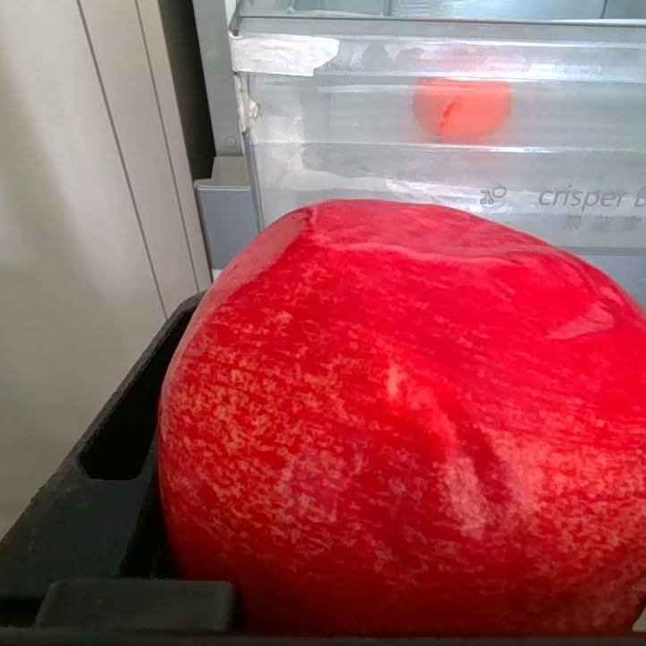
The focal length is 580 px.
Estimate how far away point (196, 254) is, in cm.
70.4
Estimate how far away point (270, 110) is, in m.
0.327
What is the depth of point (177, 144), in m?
0.605
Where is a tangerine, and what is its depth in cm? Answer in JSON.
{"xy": [462, 106], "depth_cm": 32.6}
